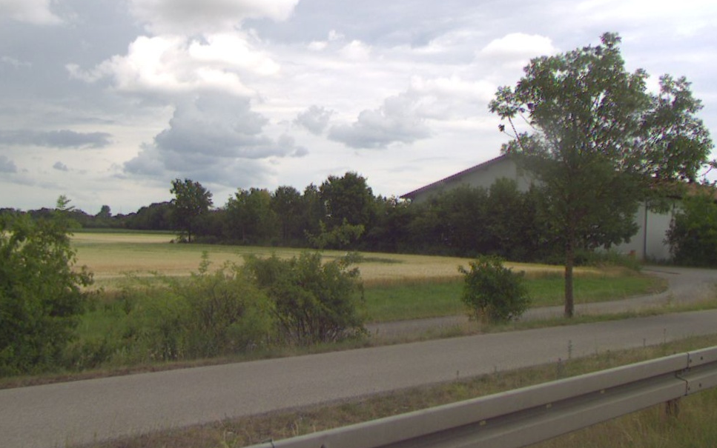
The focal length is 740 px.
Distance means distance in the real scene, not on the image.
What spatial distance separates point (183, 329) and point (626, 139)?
15037mm

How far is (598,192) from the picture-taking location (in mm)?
17808

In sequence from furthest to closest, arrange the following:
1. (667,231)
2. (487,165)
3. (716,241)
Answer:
(487,165), (667,231), (716,241)

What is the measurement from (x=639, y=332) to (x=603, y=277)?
1125 inches

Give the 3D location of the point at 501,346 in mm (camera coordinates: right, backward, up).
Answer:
(2221, -11980, -1881)

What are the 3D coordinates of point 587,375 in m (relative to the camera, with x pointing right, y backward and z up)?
(2.86, -9.71, -1.84)

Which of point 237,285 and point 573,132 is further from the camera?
point 573,132

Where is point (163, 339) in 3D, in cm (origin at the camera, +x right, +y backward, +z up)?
(-288, -1055, -164)

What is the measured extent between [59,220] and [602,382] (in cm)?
724

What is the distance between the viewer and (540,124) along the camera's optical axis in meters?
20.4

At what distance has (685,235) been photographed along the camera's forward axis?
65477 mm

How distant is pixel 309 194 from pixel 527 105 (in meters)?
61.7

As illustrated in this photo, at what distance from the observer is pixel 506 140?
1973cm

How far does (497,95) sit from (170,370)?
13.0 m

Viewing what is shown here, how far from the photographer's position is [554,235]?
5672 centimetres

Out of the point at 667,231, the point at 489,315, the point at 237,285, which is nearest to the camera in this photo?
the point at 237,285

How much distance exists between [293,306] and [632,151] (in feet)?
40.8

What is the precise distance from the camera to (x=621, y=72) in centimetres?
1737

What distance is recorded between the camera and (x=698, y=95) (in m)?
18.8

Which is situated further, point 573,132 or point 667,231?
point 667,231

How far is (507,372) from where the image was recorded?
30.9 ft

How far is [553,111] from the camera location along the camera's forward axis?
1802cm

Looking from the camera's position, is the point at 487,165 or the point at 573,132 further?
the point at 487,165
